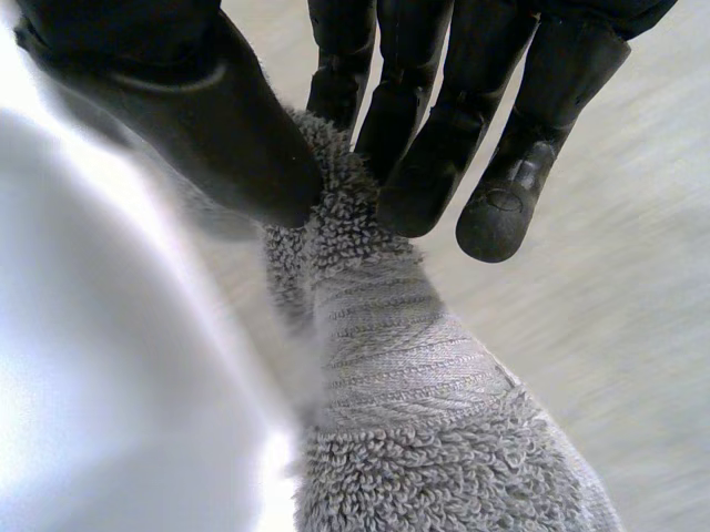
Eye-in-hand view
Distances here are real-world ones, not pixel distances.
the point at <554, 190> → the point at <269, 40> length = 49.8 cm.
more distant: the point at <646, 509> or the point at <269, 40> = The point at <269, 40>.
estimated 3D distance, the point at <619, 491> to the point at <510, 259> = 29.0 cm.
